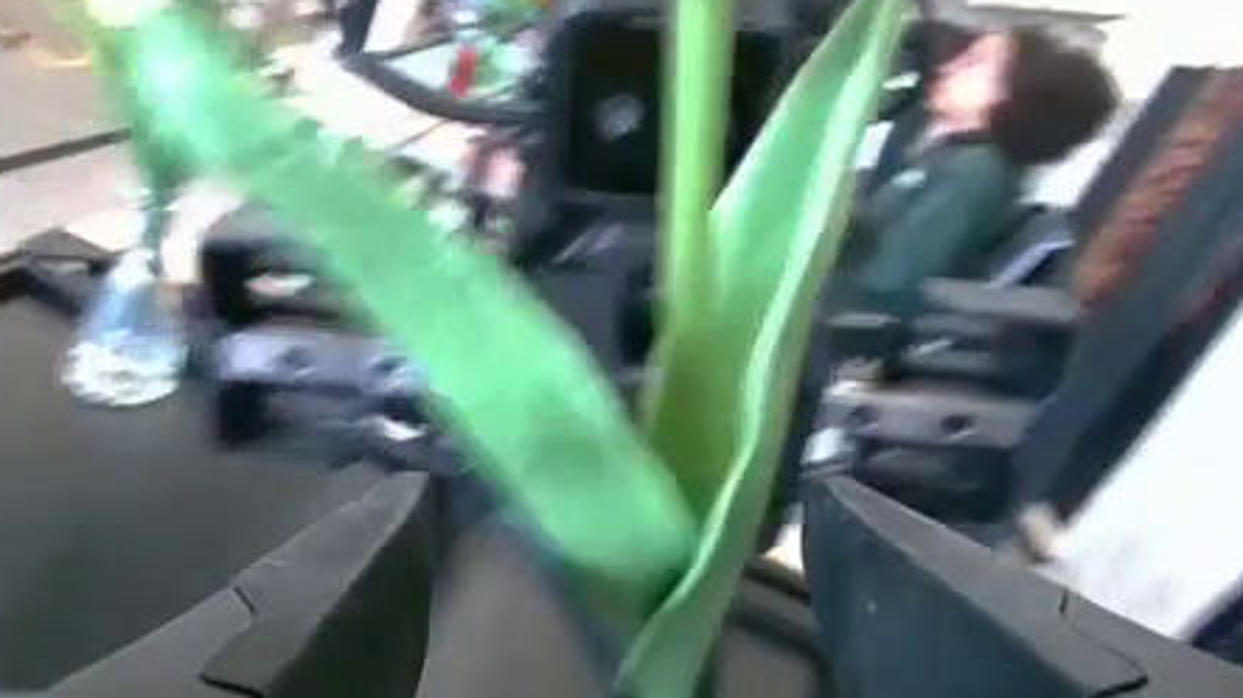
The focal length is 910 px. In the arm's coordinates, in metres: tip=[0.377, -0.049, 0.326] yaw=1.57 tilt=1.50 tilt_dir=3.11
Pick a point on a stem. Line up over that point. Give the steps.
Stem: pixel (677, 413)
Where the gripper would land: (631, 522)
Offset right in the image ≈ 0.004 m
Offset up in the image ≈ 0.015 m
Image right, in the arm's axes = (cos(yaw), sin(yaw)) = (cos(1.57), sin(1.57)) = (0.001, 1.000)
Image up, in the arm's axes = (-sin(yaw), cos(yaw)) = (-1.000, 0.001)
Move = offset right × image right + offset up × image up = 0.004 × (0.001, 1.000) + 0.015 × (-1.000, 0.001) = (-0.015, 0.004) m
New position = tip + move = (0.377, -0.049) + (-0.015, 0.004) = (0.362, -0.045) m
Distance to move = √((-0.015)² + 0.004²) = 0.016 m
Already lined up (within 0.02 m)? 0.016 < 0.02, so yes
